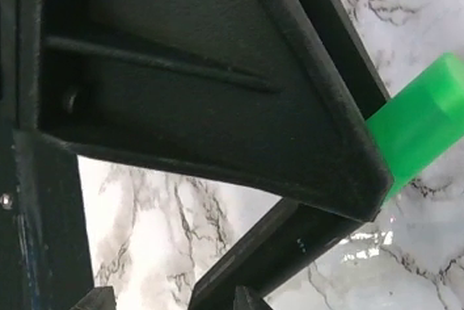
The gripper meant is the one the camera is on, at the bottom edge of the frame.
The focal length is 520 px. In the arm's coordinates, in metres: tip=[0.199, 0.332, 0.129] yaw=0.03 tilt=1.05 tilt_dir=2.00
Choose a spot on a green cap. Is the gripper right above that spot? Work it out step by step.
Green cap: at (446, 100)
Spot straight below the gripper: (205, 295)
Gap right in the image ~ 0.074 m
Gap up in the image ~ 0.043 m
Image right, in the arm's axes = (cos(yaw), sin(yaw)) = (cos(0.03), sin(0.03)) = (1.000, 0.030)
Image up, in the arm's axes = (-sin(yaw), cos(yaw)) = (-0.030, 1.000)
Move = gap right * image right + gap up * image up = 0.074 * (1.000, 0.030) + 0.043 * (-0.030, 1.000) = (0.073, 0.045) m
Target = tip + move = (0.199, 0.332) + (0.073, 0.045) = (0.272, 0.377) m
Distance to move = sqrt(0.073**2 + 0.045**2) = 0.086 m
Lined up (within 0.02 m)? 0.086 >= 0.02, so no
